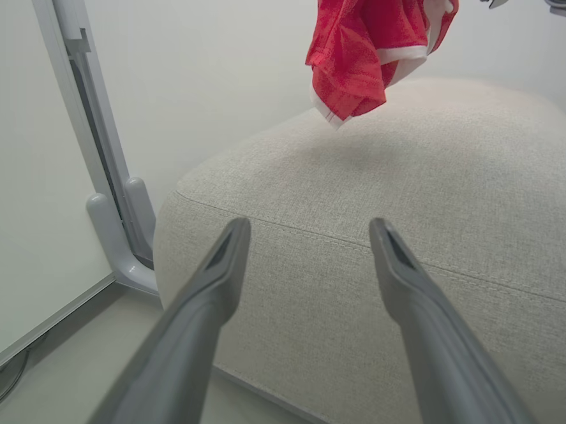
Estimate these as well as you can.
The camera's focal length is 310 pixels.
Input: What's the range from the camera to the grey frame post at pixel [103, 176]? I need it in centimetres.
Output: 59.7 cm
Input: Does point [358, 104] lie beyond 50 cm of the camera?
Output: nope
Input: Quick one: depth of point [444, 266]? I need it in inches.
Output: 8.8 in
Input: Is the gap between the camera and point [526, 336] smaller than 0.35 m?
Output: yep
